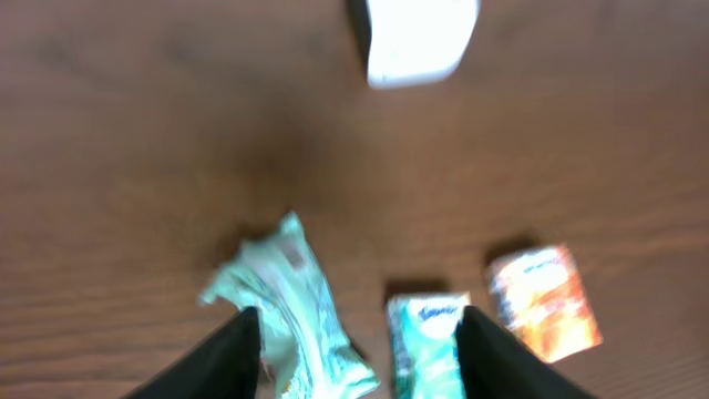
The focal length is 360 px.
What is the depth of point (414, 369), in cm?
22.4
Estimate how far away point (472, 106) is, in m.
0.33
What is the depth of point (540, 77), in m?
0.36
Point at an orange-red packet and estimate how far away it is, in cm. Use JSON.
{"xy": [545, 314], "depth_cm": 25.2}
